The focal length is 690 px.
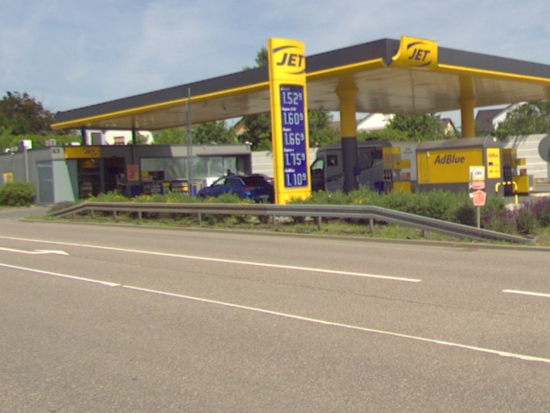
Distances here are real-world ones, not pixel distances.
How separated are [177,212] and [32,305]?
14.7m

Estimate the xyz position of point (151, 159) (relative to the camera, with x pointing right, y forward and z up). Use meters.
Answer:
(-7.72, 47.59, 3.04)

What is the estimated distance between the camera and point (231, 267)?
12.8 meters

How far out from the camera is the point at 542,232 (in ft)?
47.6

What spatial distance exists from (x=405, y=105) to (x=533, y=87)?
7.71 metres

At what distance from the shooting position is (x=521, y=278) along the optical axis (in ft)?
31.3

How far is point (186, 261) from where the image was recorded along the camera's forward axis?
14496mm

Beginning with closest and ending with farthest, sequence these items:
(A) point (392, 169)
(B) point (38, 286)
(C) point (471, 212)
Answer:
(B) point (38, 286) → (C) point (471, 212) → (A) point (392, 169)

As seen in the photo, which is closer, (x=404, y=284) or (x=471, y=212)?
(x=404, y=284)

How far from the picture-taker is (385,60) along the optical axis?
23.3 meters

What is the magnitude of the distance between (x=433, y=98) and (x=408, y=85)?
549cm

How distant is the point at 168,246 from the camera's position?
18.3 m

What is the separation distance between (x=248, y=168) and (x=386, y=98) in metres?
19.1

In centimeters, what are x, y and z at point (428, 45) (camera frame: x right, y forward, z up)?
(541, 2386, 554)

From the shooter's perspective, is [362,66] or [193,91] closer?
[362,66]

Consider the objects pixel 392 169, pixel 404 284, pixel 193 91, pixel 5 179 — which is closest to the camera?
pixel 404 284

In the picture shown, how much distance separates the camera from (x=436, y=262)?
12.2 meters

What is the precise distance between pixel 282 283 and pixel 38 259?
7.68 meters

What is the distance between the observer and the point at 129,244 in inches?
769

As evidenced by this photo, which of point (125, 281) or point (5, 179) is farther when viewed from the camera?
point (5, 179)

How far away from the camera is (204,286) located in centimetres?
1063

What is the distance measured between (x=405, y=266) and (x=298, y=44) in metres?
13.8

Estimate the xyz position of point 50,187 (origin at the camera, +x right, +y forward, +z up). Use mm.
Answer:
(-12939, 44818, 1187)
